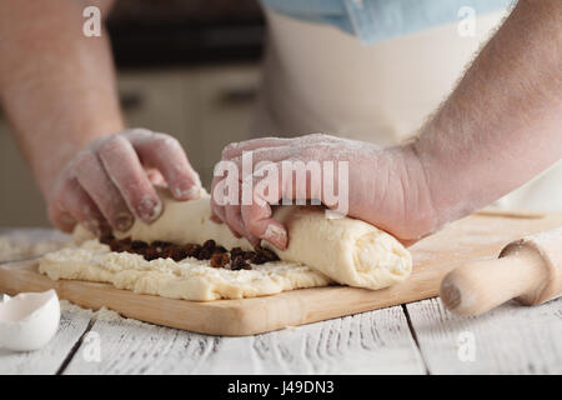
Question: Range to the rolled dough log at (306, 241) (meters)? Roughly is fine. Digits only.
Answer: 0.70

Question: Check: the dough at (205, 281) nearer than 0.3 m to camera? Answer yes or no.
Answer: no

